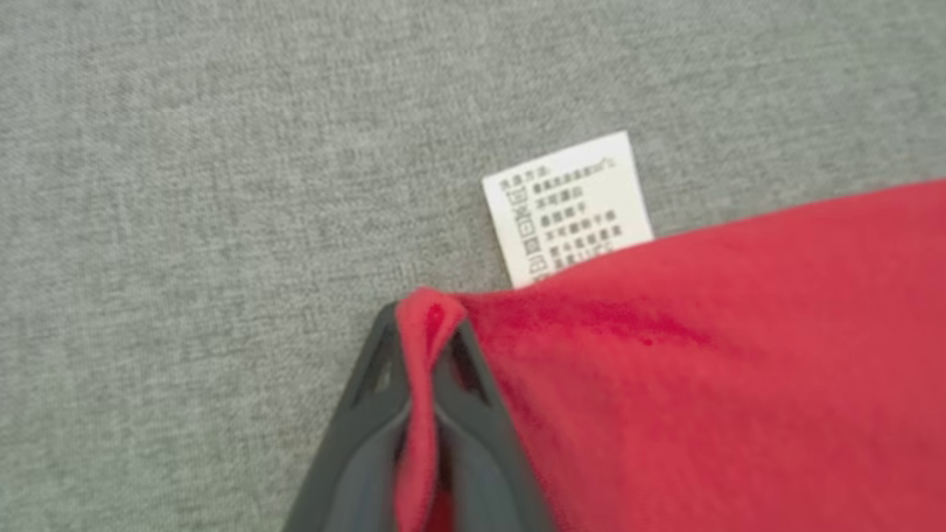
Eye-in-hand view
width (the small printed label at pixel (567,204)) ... 3 centimeters
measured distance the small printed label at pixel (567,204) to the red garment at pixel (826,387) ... 5 centimeters
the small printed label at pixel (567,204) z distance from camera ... 10 centimeters
